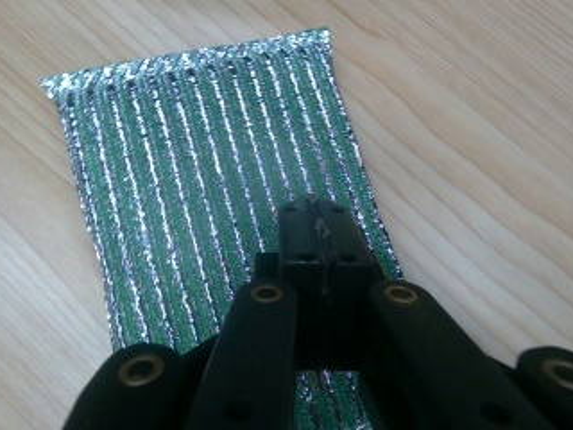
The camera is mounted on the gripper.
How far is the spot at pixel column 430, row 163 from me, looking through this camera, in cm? Roughly 14.3 cm from the viewpoint.
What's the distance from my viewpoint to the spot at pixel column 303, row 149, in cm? Depth: 13.7 cm.
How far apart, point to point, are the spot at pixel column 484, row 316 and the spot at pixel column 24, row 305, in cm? They're about 14.6 cm apart.
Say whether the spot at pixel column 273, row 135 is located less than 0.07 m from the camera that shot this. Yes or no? No
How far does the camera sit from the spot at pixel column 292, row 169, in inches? Somewhere near 5.3 in.
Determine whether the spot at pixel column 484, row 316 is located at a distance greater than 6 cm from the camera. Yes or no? Yes
